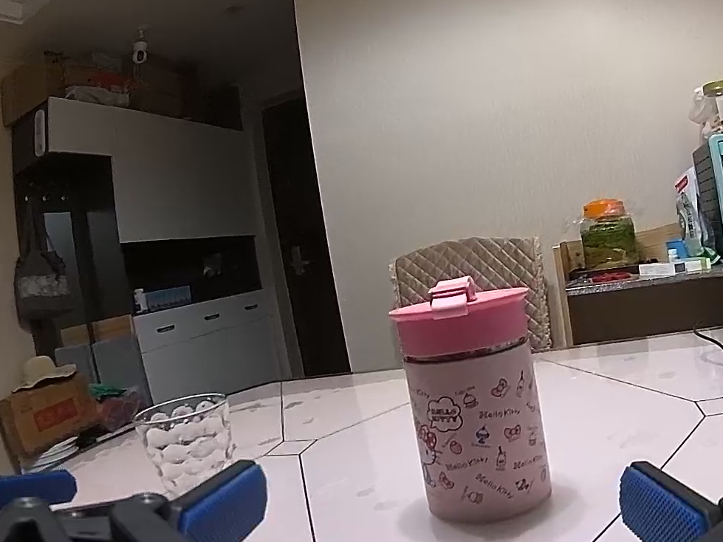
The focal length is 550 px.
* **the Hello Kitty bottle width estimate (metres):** 0.08
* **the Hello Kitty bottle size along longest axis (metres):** 0.16
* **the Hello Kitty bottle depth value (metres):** 0.33
